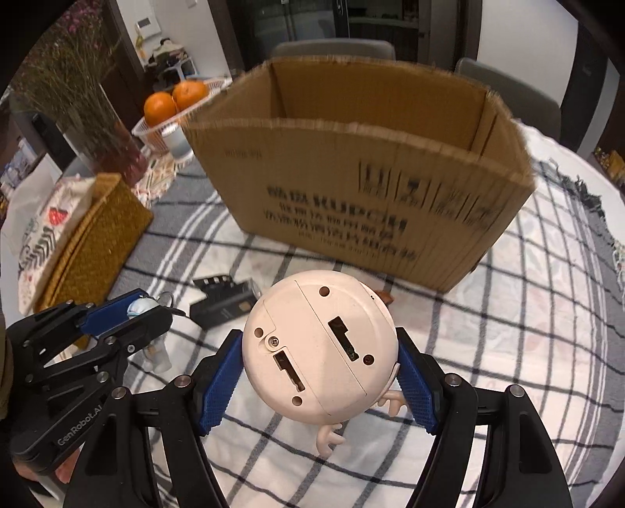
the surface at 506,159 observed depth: 11 cm
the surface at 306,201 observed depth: 17 cm
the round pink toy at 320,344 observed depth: 9 cm
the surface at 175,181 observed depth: 35 cm
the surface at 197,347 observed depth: 21 cm
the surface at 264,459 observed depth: 16 cm
